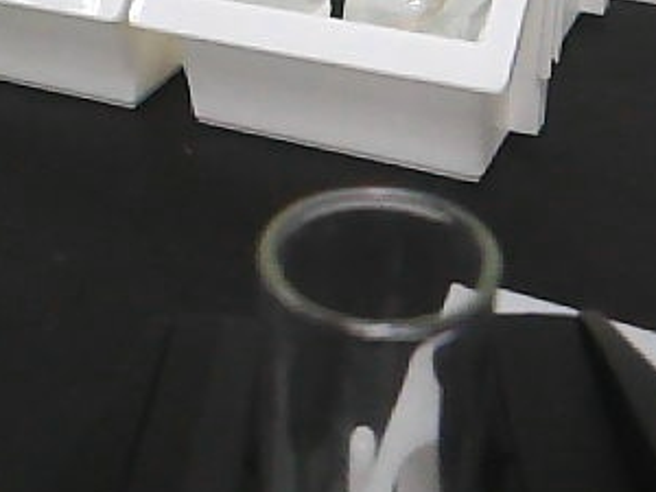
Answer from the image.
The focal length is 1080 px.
Tell me the distance from the viewpoint to pixel (217,134). Report lengths in m.
Answer:
Along the camera's viewing axis, pixel (217,134) is 0.453 m out.
Guess how far pixel (639,377) is from the lens. Report lengths in m.
Answer:
Along the camera's viewing axis, pixel (639,377) is 0.095 m out.
How much is the distance from pixel (501,130) to pixel (217,134), in m?
Answer:
A string stretched from pixel (501,130) to pixel (217,134) would measure 0.118 m.
